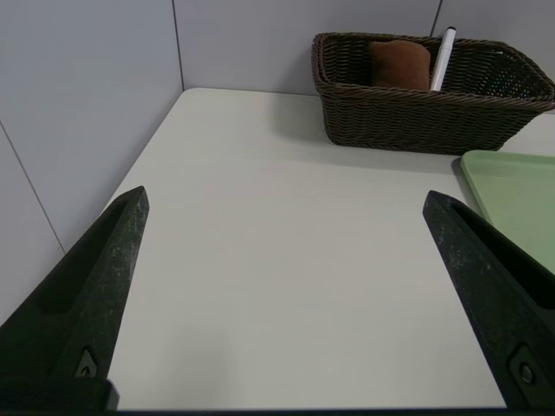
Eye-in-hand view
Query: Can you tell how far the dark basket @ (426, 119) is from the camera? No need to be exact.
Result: 19 in
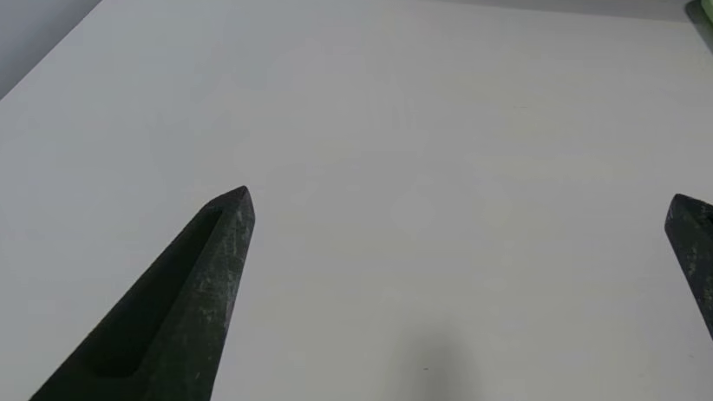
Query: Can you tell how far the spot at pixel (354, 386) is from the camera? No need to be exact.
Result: 7 in
